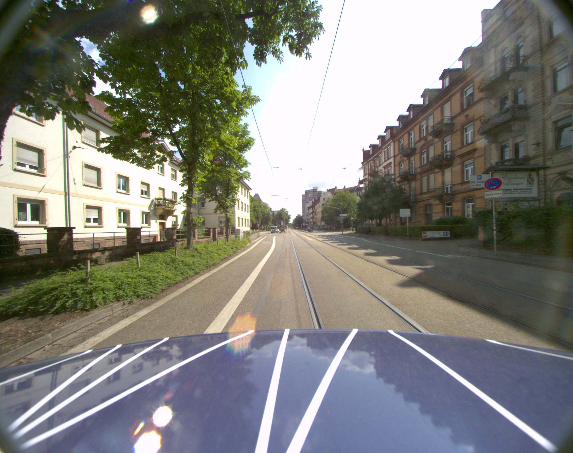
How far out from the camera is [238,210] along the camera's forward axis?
34.2m

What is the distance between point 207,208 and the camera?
32.8 meters

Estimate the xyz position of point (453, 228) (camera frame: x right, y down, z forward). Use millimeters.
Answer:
(14684, -21, 17843)

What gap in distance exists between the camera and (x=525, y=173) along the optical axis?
464 inches

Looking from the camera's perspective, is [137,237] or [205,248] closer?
[205,248]

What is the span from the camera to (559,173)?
511 inches

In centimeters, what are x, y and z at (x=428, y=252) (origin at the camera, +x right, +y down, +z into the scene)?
(872, 146, 1244)

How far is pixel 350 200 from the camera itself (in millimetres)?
62300

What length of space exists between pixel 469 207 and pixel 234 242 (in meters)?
23.1

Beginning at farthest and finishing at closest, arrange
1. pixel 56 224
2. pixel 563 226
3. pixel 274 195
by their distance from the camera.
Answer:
1. pixel 274 195
2. pixel 56 224
3. pixel 563 226

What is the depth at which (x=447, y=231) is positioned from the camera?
703 inches

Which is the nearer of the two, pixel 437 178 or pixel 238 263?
pixel 238 263

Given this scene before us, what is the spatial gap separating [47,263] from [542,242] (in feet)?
65.9

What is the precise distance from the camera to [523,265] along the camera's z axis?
7835mm

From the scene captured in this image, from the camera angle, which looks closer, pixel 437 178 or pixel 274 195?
pixel 437 178

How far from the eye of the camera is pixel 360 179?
155 ft

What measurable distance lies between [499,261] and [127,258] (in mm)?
17635

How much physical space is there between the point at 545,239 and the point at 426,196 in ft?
59.8

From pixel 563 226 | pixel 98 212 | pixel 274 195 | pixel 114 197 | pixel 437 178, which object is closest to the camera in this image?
pixel 563 226

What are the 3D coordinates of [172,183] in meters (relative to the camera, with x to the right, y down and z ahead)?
(-14.41, -5.66, 25.28)

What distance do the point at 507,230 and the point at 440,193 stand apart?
583 inches

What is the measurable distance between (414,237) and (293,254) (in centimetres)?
1338

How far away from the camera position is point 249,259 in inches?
438
